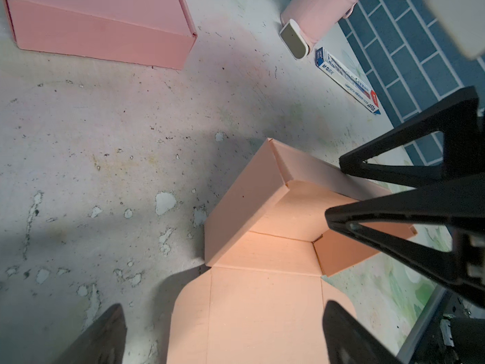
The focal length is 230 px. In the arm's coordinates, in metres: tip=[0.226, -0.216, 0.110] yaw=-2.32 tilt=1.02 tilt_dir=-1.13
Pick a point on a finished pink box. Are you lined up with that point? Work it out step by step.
Finished pink box: pixel (101, 9)
Where the gripper would land if lowered straight down: (148, 308)
Offset right in the picture ~ -0.079 m
Offset up in the picture ~ 0.209 m
Picture right, in the arm's axes = (cos(yaw), sin(yaw)) = (cos(-2.32), sin(-2.32)) = (-0.681, -0.732)
Picture up, in the arm's axes = (-sin(yaw), cos(yaw)) = (0.732, -0.681)
Move = offset right * picture right + offset up * picture up = -0.079 * (-0.681, -0.732) + 0.209 * (0.732, -0.681) = (0.207, -0.085) m
New position = tip + move = (0.226, -0.216) + (0.207, -0.085) = (0.433, -0.301) m
Length of the move = sqrt(0.207**2 + (-0.085)**2) = 0.224 m
Lined up (within 0.02 m)? 0.224 >= 0.02, so no
